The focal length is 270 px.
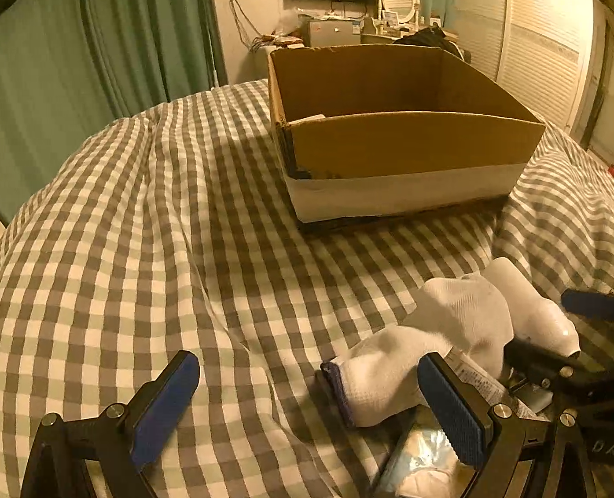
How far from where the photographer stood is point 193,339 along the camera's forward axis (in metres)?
0.13

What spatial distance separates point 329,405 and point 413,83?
0.36 meters

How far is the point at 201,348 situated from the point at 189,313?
2.2 cm

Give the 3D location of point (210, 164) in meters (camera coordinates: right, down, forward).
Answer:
(-0.101, -0.091, 0.264)

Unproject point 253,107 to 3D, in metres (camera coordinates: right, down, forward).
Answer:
(-0.077, -0.207, 0.349)

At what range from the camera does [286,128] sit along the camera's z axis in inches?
5.40

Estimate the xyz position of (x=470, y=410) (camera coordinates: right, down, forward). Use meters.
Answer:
(0.052, 0.049, 0.062)

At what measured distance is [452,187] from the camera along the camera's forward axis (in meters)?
0.19

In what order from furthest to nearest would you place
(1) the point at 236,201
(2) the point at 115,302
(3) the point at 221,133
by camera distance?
1. (3) the point at 221,133
2. (1) the point at 236,201
3. (2) the point at 115,302

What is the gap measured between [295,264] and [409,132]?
0.12 metres

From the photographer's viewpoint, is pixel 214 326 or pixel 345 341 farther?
pixel 345 341

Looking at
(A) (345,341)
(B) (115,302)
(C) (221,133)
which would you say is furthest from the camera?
(C) (221,133)

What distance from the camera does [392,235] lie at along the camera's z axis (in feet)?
0.72

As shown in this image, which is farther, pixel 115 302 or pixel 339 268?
pixel 339 268

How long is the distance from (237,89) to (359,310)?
1.373ft

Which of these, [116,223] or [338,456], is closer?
[338,456]

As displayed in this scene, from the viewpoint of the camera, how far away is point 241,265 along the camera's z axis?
0.20m

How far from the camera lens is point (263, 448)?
0.10 meters

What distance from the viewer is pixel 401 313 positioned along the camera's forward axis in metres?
0.17

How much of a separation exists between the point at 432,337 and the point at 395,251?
0.10 meters

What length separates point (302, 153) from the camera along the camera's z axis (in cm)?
15.0

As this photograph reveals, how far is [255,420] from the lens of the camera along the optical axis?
113 mm

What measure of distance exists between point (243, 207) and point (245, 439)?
184 millimetres
